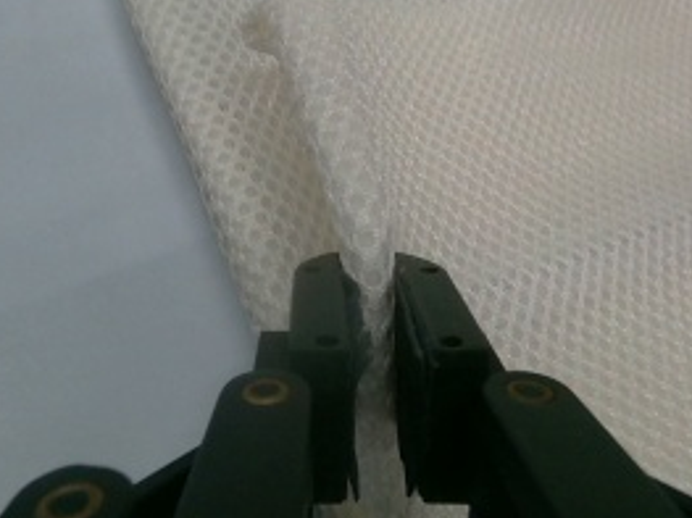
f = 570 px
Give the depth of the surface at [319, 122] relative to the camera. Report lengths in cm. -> 11.4 centimeters
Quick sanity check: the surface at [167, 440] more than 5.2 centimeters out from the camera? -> yes
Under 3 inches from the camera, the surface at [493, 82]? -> no
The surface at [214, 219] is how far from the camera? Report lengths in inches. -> 5.4 inches
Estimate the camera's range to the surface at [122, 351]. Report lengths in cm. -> 12.9 centimeters
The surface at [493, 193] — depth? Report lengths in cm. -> 16.7 centimeters
